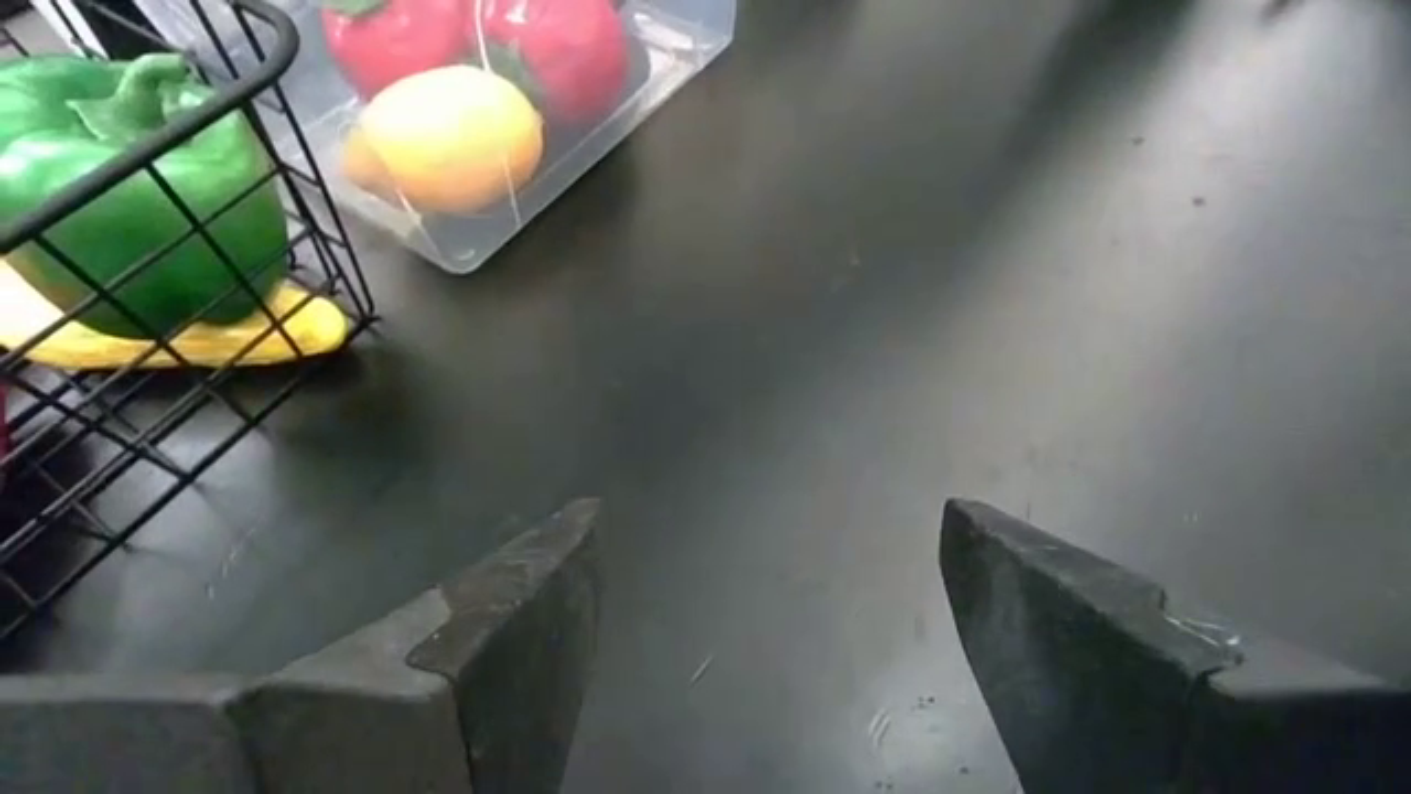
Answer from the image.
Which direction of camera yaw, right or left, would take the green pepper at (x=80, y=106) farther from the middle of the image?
right
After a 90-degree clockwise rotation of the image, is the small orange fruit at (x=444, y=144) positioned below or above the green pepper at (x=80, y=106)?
below
